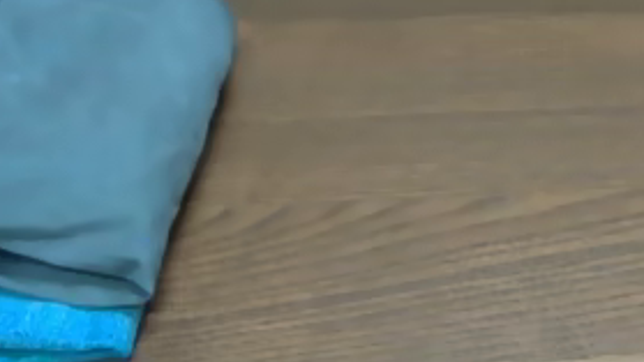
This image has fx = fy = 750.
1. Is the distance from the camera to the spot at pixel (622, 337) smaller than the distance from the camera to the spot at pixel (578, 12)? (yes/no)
Yes
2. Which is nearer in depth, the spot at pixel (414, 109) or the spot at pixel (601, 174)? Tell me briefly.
Closer: the spot at pixel (601, 174)
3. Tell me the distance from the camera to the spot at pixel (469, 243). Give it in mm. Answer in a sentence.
It's about 369 mm away.
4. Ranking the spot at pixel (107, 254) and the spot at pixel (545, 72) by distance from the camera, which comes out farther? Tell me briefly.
the spot at pixel (545, 72)
